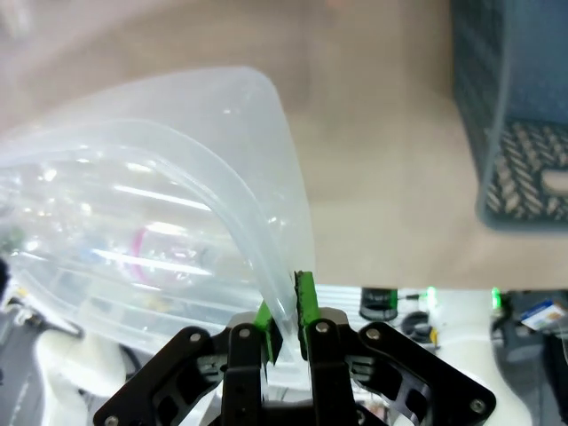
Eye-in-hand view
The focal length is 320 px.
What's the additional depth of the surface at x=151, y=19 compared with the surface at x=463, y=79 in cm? About 4.2 cm
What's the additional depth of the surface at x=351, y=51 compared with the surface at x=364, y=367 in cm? About 12.5 cm
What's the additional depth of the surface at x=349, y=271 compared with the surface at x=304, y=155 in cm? About 11.9 cm
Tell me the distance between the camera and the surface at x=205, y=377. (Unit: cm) About 10.8 cm
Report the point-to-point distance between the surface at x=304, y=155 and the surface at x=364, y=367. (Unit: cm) About 24.0 cm
